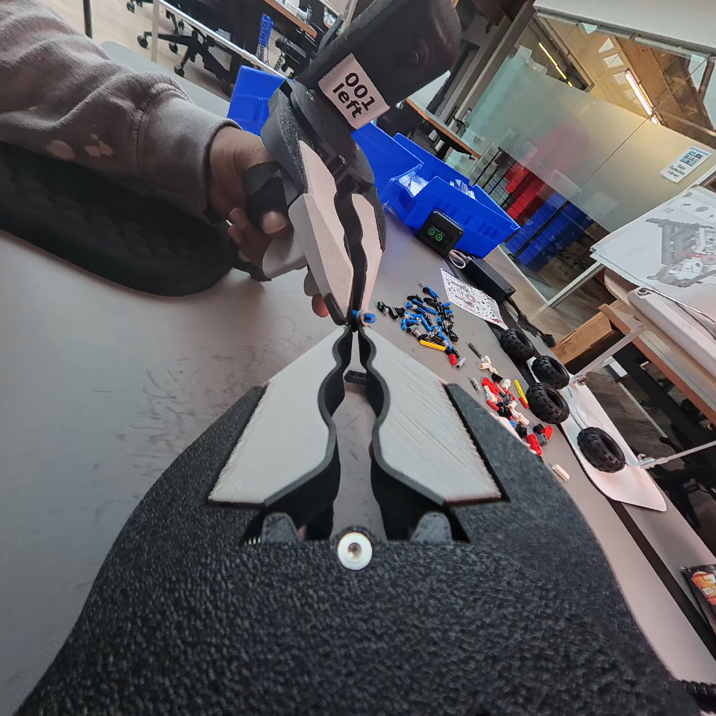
pixel <330, 492> range from camera - 7 centimeters.
pixel <40, 607> depth value - 11 centimeters.
pixel <433, 362> vs pixel <241, 192> closest - Pixel <241, 192>.
pixel <544, 127> behind pixel <33, 416> (depth) - 408 centimeters.
